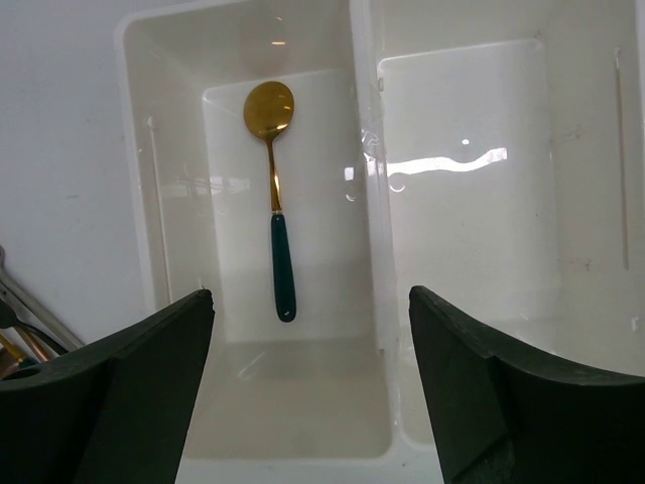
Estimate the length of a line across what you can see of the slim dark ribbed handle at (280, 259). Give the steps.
Physical span ~ 8.5 cm
Edges: (276, 214), (287, 322)
Span in pixels = sqrt((287 - 276)**2 + (322 - 214)**2) = 109 px
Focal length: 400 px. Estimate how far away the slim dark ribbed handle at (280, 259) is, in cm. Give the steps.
Depth = focal length * physical span / span in pixels = 400 * 8.5 / 109 = 31.2 cm
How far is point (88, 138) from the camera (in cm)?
33.2
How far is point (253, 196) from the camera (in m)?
0.314
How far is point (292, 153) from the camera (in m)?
0.308
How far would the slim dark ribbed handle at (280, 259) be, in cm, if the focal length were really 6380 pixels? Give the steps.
Depth = focal length * physical span / span in pixels = 6380 * 8.5 / 109 = 497.5 cm
